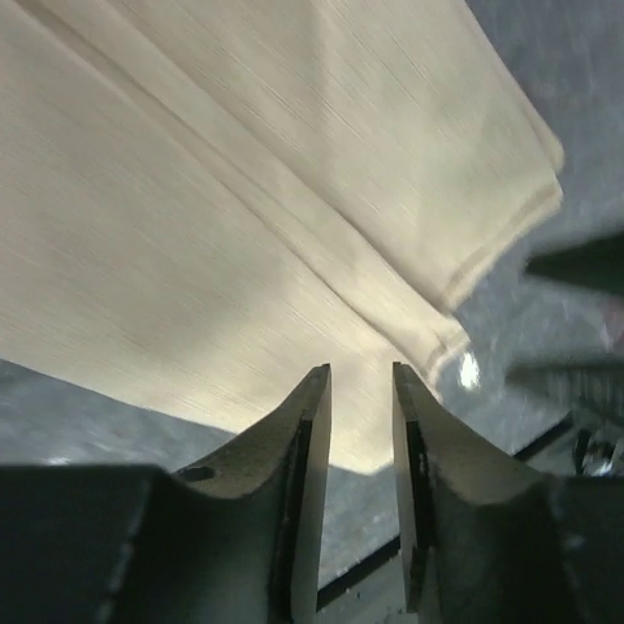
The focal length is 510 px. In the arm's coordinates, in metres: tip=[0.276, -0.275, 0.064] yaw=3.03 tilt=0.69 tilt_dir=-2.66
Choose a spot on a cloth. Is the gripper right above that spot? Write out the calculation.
Cloth: at (209, 200)
Spot straight below the gripper: (287, 312)
Error right in the picture: about -0.019 m
Error up in the picture: about 0.043 m
Picture right, in the arm's axes = (cos(yaw), sin(yaw)) = (cos(3.03), sin(3.03)) = (-0.994, 0.111)
Picture up, in the arm's axes = (-sin(yaw), cos(yaw)) = (-0.111, -0.994)
Move = error right * picture right + error up * picture up = -0.019 * (-0.994, 0.111) + 0.043 * (-0.111, -0.994) = (0.014, -0.045) m
Target = tip + move = (0.276, -0.275) + (0.014, -0.045) = (0.290, -0.320) m
Length of the move = sqrt(0.014^2 + (-0.045)^2) = 0.047 m
Lined up (within 0.02 m)? 0.047 >= 0.02, so no
